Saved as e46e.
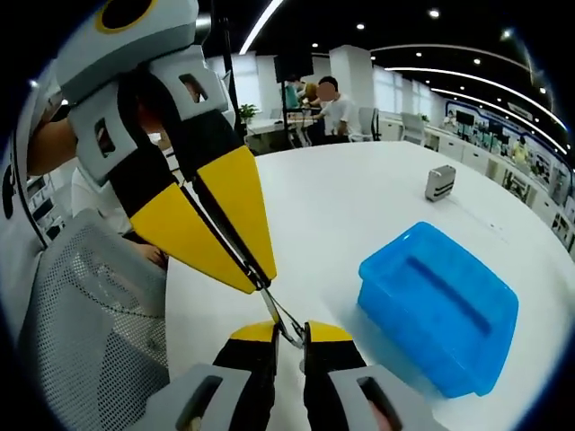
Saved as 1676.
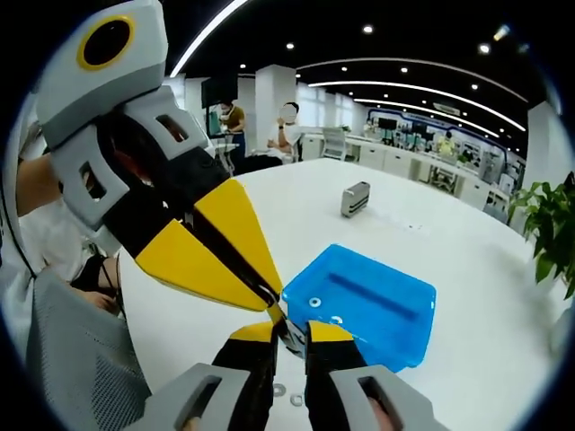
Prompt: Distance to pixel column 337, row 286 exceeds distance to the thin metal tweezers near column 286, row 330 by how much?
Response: 17.7 centimeters

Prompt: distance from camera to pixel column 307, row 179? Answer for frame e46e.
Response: 44.1 centimeters

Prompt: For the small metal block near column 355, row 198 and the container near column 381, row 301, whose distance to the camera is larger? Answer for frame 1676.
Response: the small metal block

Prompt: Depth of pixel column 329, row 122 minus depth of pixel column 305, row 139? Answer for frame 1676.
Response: 189.9 centimeters

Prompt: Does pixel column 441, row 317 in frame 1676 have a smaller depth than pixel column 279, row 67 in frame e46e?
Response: yes

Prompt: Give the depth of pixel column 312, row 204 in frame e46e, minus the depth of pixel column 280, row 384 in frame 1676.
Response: 19.8 centimeters

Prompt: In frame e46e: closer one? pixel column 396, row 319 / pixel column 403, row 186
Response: pixel column 396, row 319

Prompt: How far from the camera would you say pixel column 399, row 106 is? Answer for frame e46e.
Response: 364.6 centimeters

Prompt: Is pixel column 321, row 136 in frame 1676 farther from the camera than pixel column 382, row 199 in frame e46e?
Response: yes

